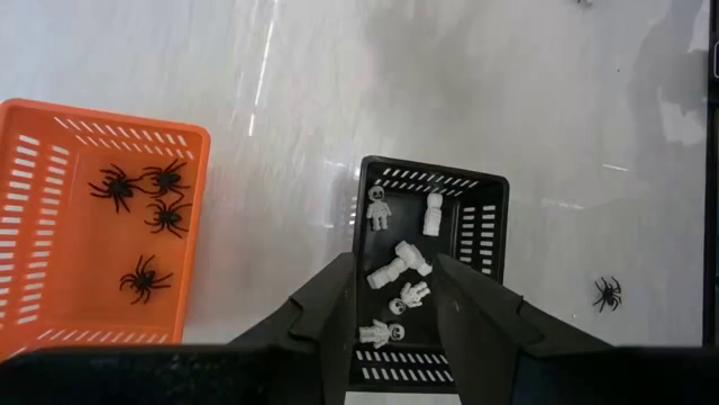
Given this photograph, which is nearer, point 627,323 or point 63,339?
point 63,339

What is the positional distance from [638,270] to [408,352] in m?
0.248

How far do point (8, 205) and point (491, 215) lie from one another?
0.312 m

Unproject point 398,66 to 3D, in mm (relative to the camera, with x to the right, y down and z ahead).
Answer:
(31, -121, 316)

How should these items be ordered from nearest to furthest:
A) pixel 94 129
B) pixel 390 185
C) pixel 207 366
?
pixel 207 366
pixel 94 129
pixel 390 185

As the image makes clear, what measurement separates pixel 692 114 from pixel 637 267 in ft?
0.586

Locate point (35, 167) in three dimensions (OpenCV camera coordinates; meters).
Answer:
(-0.205, -0.025, 0.226)

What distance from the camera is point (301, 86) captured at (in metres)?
0.298

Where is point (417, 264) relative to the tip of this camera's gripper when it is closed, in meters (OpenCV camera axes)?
(0.033, 0.027, 0.178)

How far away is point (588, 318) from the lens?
0.336m

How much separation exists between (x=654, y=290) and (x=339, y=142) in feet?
1.109

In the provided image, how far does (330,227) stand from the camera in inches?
11.57

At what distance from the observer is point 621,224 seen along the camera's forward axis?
352 mm

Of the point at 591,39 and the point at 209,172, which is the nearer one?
the point at 209,172

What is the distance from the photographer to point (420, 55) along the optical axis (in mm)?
322

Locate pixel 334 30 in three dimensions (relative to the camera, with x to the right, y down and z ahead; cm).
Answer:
(-2.4, -14.8, 30.7)

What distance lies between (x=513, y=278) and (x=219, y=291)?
9.76 inches

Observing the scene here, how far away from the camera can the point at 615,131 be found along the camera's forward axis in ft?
1.178

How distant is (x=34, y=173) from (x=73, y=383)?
0.860ft

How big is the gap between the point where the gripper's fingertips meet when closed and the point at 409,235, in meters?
0.194

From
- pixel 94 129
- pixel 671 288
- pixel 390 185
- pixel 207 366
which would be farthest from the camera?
pixel 671 288

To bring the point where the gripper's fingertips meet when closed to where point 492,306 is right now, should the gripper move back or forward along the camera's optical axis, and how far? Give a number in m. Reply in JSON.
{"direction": "back", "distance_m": 0.037}

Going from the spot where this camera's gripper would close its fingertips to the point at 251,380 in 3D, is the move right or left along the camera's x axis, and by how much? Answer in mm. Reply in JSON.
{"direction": "left", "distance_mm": 21}

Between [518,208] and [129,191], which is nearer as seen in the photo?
[129,191]

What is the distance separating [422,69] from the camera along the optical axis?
0.321m

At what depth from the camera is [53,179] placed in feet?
0.788

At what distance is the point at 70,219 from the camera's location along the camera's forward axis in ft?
0.821
